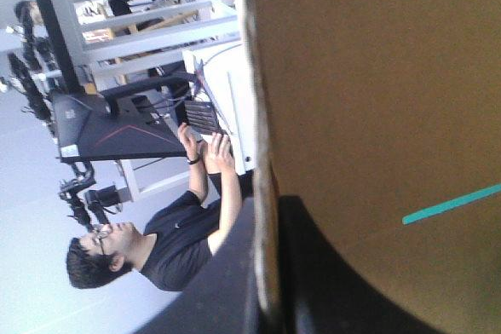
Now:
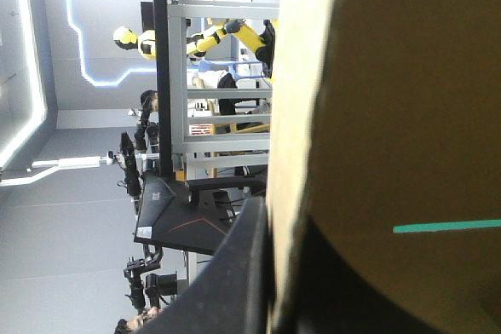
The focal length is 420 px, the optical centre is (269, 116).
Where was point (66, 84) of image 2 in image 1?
out of view
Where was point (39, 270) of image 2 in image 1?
out of view
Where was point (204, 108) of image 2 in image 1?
[95, 13]
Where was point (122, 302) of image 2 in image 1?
[65, 222]
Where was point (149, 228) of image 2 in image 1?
[74, 146]
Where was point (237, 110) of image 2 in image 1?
[132, 9]
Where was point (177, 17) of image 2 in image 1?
out of view
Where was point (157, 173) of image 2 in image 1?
[63, 91]
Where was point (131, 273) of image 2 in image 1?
[67, 194]
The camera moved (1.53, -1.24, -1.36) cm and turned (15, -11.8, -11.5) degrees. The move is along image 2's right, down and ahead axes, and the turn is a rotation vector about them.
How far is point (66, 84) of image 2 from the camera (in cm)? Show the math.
Match in image 1: out of view, so can't triangulate
Depth ≈ 543.0 cm
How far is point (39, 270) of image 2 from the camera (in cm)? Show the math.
Match in image 1: out of view, so can't triangulate
Depth ≈ 326.9 cm
